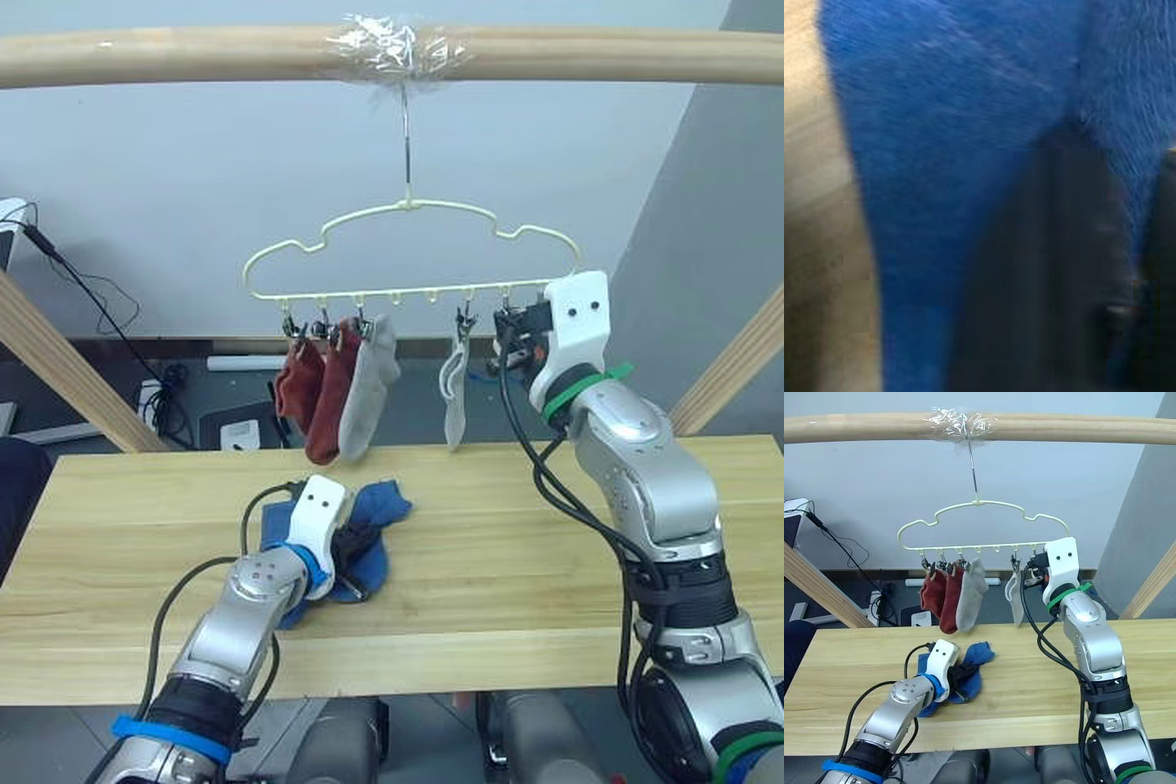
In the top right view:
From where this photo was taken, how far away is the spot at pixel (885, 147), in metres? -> 0.111 m
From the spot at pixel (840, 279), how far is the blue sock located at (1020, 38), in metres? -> 0.051 m
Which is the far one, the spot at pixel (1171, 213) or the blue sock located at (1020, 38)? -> the blue sock located at (1020, 38)
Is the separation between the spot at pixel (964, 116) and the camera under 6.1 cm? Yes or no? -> no
